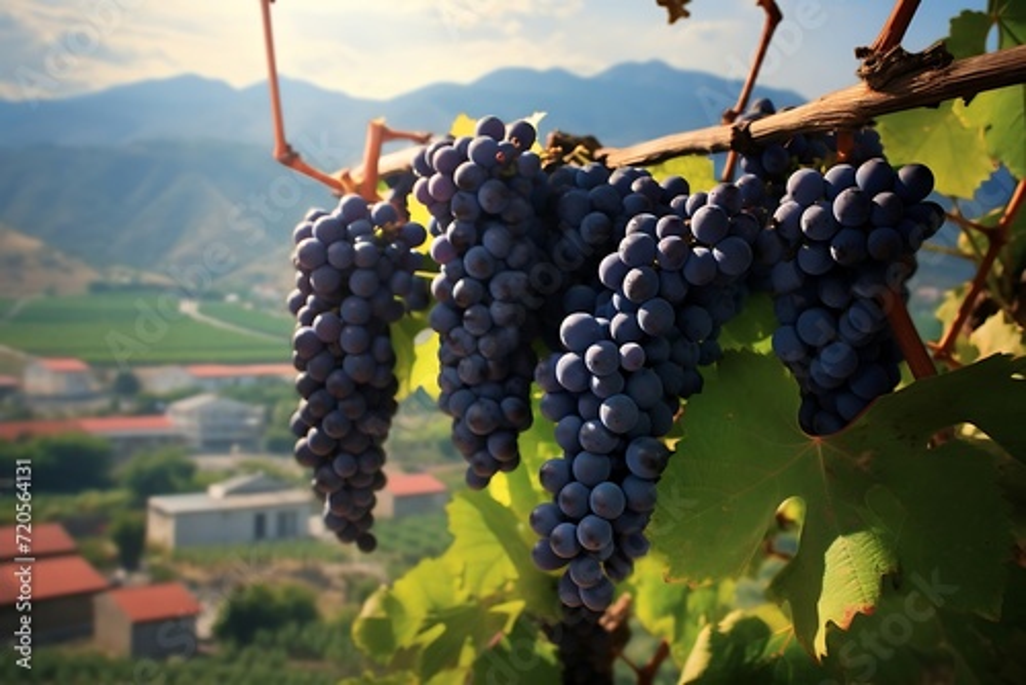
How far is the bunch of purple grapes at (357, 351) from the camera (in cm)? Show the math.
Opposite edges: (363, 198), (339, 540)
Physical span ≈ 28.3 cm
Span in the image = √((363 − 339)² + (540 − 198)²) = 343 px
Focal length ≈ 880 px
Distance = focal length × physical span ÷ span in the image = 880 × 28.3 ÷ 343 = 72.6 cm
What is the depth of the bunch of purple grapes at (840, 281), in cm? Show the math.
Opposite edges: (839, 164), (835, 432)
Physical span ≈ 16.8 cm
Span in the image = √((839 − 835)² + (432 − 164)²) = 268 px
Distance = focal length × physical span ÷ span in the image = 880 × 16.8 ÷ 268 = 55.2 cm
